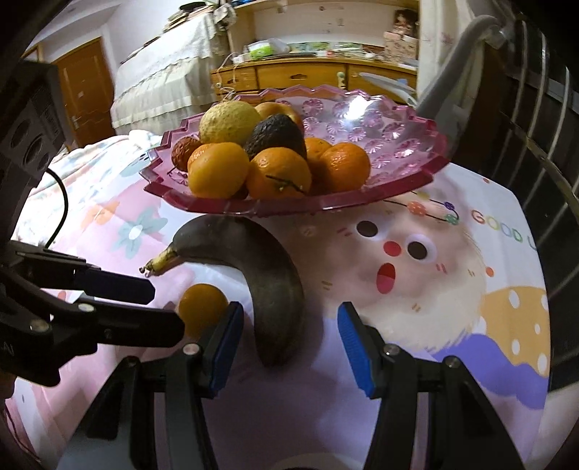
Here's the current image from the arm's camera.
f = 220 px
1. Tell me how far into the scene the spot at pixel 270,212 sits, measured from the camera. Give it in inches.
4
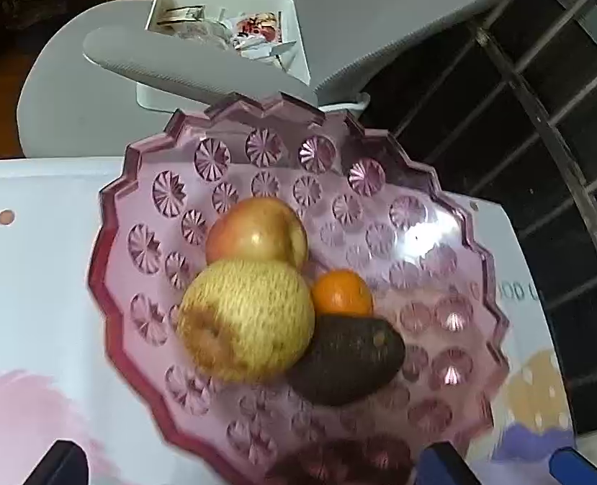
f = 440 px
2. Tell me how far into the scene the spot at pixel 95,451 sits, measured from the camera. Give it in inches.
8
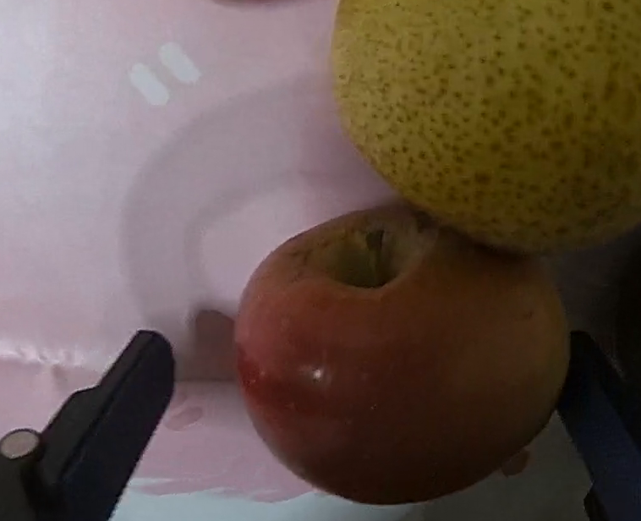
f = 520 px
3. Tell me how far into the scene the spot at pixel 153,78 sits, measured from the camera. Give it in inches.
4
